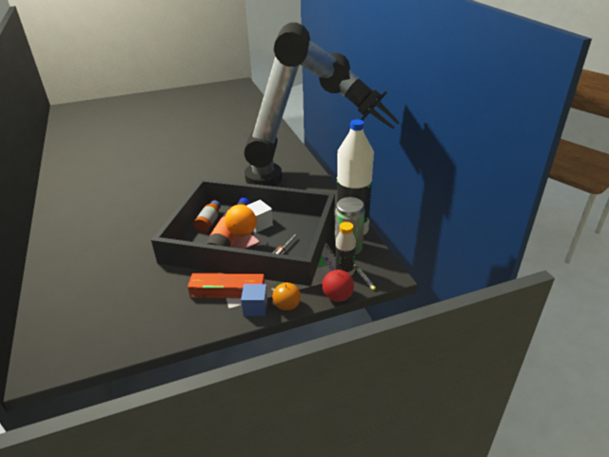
The distance from the camera to the cube @ x=262, y=215 minus the distance to the block @ x=254, y=300 comes out to 0.8 ft.
Taking depth into account, the block @ x=254, y=300 and the cube @ x=262, y=215 are 1.0 ft apart.
Measured point to point, the jar @ x=351, y=215 and the bottle @ x=356, y=168 are 0.4 ft apart.
In the comparison between the spot at pixel x=550, y=297 and the bottle @ x=356, y=168, the closer to the camera is the bottle @ x=356, y=168.
In the real scene, the spot at pixel x=324, y=252 and the spot at pixel x=191, y=239 are separated by 1.2 ft, point to point.
For the spot at pixel x=200, y=99 versus the spot at pixel x=324, y=252, the deeper object is the spot at pixel x=200, y=99.
Between the spot at pixel x=461, y=90 and the spot at pixel x=252, y=299, the more distant from the lens is the spot at pixel x=461, y=90.
The estimated depth of the jar @ x=351, y=215 from the camera is 3.8 ft.
